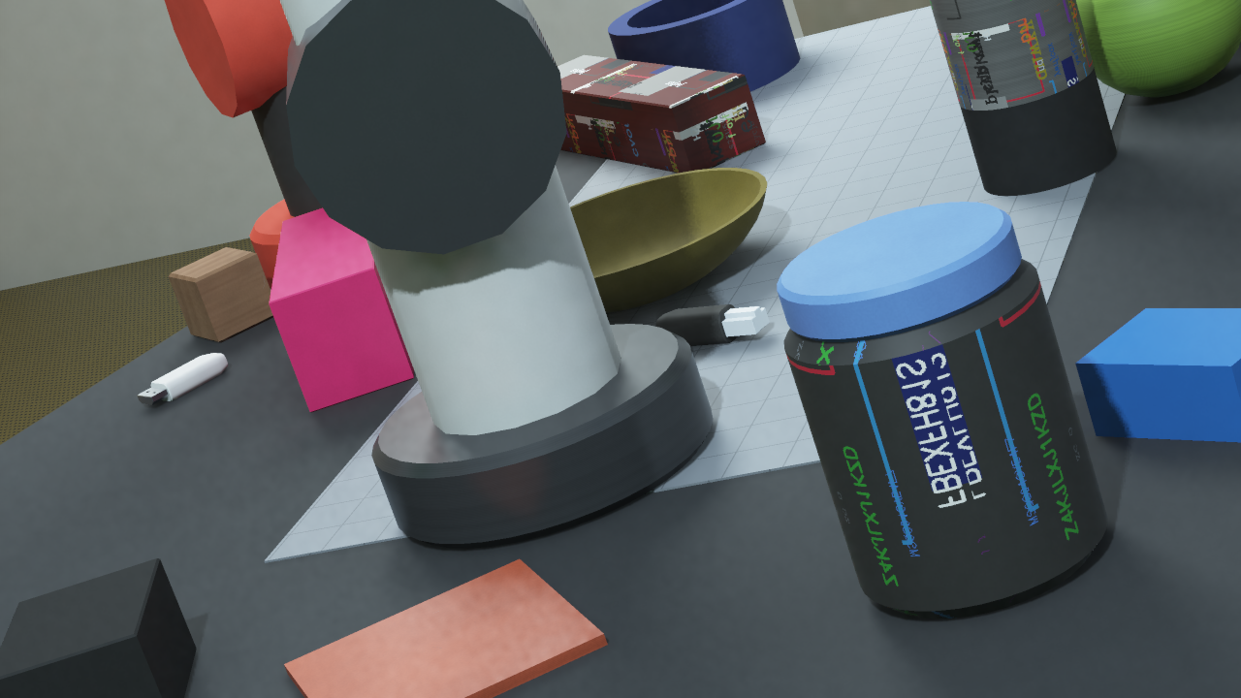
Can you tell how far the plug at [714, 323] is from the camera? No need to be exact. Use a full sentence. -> Relative to the camera, the plug at [714, 323] sits at a depth of 112 centimeters.
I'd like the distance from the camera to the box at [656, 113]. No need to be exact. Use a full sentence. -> In camera coordinates, the box at [656, 113] has a depth of 139 centimeters.
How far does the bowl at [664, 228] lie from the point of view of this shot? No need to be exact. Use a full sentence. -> The distance between the lens and the bowl at [664, 228] is 127 centimeters.
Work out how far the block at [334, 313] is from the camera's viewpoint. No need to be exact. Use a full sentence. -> The range from the camera to the block at [334, 313] is 121 centimeters.
